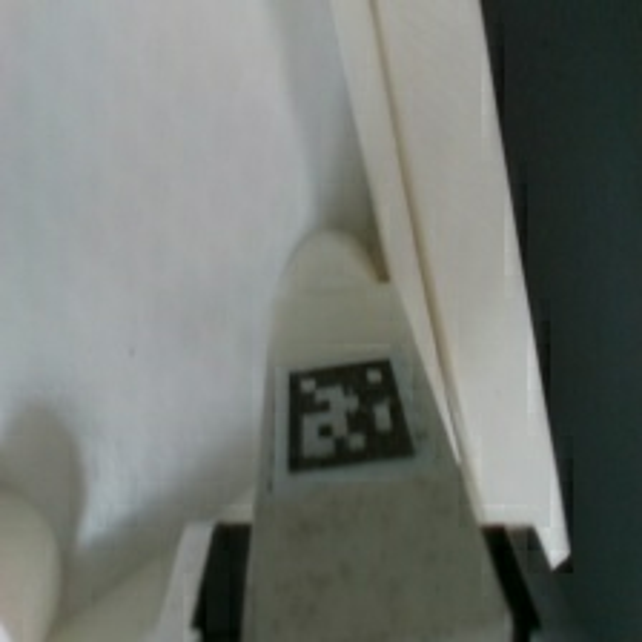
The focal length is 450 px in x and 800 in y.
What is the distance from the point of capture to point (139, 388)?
0.461 feet

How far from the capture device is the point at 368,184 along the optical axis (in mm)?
132

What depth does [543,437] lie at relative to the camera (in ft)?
0.407

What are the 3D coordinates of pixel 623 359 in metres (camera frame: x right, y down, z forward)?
(0.099, 0.008, 0.151)

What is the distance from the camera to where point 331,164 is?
5.14 inches

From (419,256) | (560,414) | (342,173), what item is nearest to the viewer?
(419,256)

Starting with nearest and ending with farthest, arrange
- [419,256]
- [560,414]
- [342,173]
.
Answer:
[419,256]
[342,173]
[560,414]

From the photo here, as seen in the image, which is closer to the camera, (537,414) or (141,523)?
(537,414)

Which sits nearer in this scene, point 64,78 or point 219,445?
point 64,78

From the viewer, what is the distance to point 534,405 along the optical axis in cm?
12.2

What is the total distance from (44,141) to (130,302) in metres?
0.033

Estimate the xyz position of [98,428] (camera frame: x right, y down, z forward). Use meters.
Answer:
(-0.071, 0.020, 0.142)

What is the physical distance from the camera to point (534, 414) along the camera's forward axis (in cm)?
12.2

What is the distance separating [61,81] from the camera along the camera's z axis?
122 millimetres

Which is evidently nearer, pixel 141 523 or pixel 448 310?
pixel 448 310

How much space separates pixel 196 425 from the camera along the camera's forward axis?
0.472ft

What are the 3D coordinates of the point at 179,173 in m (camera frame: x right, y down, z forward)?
(-0.042, -0.023, 0.129)

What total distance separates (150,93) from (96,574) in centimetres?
9.2

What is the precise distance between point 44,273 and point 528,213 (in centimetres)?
14.4

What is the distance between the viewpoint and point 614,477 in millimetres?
161

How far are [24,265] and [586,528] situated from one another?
7.54 inches

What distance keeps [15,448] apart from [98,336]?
0.035 meters

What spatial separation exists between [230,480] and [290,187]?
5.7cm
